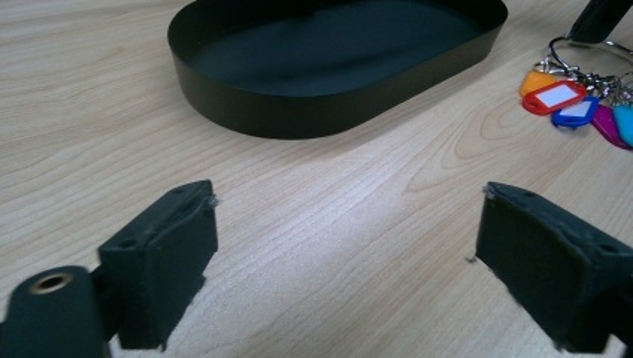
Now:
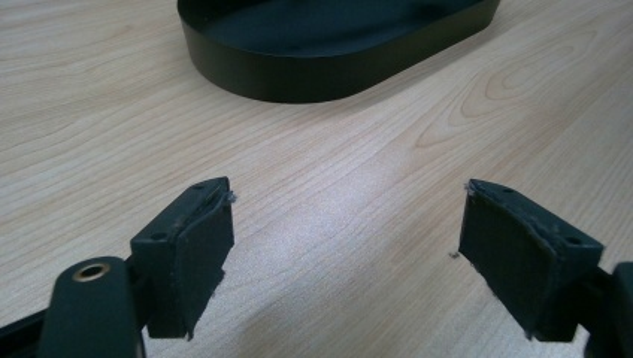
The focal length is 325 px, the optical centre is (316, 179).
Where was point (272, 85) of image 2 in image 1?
[261, 121]
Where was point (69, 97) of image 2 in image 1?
[51, 126]
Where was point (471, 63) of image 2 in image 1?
[467, 98]
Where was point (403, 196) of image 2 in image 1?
[392, 247]
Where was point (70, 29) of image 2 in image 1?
[59, 49]
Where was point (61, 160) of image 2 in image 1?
[36, 197]
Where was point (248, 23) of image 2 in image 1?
[242, 48]
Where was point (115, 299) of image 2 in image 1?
on the gripper
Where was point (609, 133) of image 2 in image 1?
[605, 180]
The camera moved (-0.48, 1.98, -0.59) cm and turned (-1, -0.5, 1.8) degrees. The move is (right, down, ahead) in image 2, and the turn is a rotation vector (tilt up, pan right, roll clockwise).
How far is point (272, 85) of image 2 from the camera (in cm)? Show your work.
In image 1: (261, 121)
Lens distortion: small
Without the rotation = (261, 121) rotated by (1, 0.5, -1.8) degrees = (262, 117)
Parallax in y = 117 − 85 = 32 px
Pixels from centre = 117 − 179 = -62 px
Depth = (focal length × move down − pixels from centre × move ahead) / parallax = (325 × 1.98 − (-62) × (-0.59)) / 32 = (643.5 − 36.58) / 32 = 606.92 / 32 = 19.0 cm
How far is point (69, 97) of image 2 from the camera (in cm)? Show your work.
In image 1: (51, 126)
Lens distortion: small
Without the rotation = (51, 126) rotated by (1, 0.5, -1.8) degrees = (53, 129)
Parallax in y = 129 − 97 = 32 px
Pixels from centre = 129 − 179 = -50 px
Depth = (focal length × move down − pixels from centre × move ahead) / parallax = (325 × 1.98 − (-50) × (-0.59)) / 32 = (643.5 − 29.5) / 32 = 614 / 32 = 19.2 cm
